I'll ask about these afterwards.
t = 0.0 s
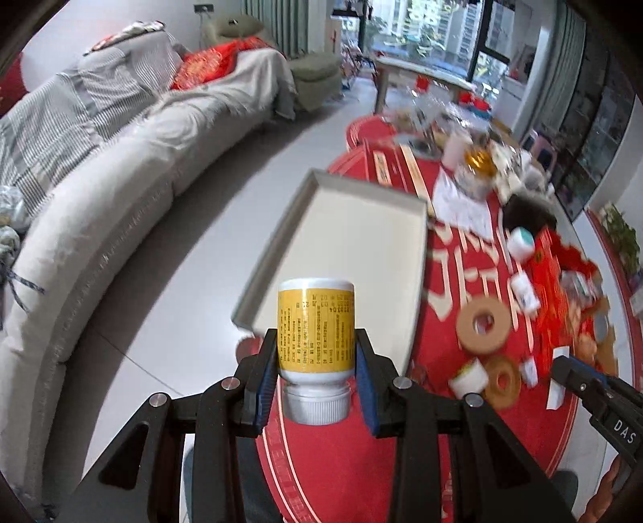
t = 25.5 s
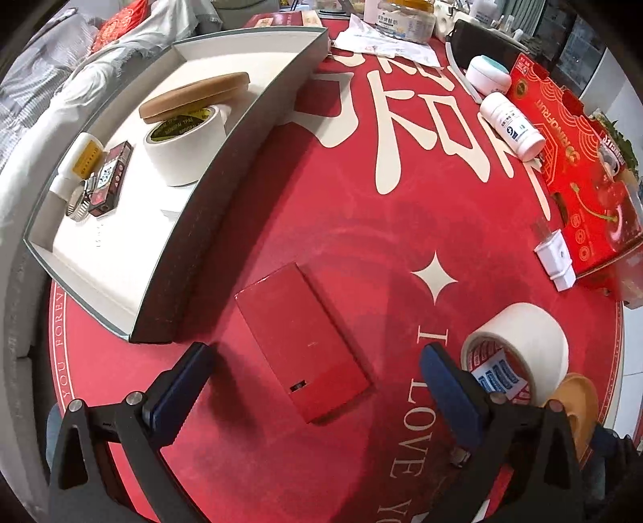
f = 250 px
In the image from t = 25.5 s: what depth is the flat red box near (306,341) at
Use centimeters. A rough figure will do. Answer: 10 centimeters
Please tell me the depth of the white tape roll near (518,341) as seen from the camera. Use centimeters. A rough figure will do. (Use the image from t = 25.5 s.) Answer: 7 centimeters
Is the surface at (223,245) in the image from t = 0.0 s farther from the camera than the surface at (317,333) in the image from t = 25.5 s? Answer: Yes
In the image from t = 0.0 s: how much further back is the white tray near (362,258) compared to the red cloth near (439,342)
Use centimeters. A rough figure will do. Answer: 5 centimeters
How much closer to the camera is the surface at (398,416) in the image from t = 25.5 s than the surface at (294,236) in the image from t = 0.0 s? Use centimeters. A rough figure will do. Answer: 27 centimeters
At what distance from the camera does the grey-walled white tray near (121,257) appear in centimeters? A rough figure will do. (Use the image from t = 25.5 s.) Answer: 12 centimeters
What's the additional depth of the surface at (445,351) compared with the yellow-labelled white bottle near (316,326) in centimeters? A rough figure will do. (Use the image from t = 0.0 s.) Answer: 20 centimeters
